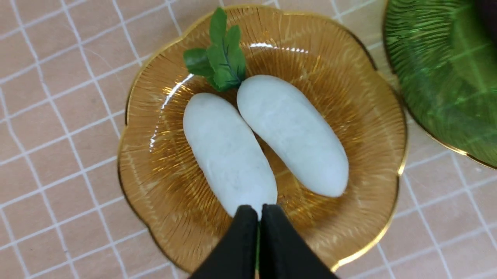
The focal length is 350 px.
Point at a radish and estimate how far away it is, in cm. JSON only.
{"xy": [229, 147], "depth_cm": 27.6}
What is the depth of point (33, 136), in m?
0.342
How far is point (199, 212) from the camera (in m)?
0.328
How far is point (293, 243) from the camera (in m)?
0.089
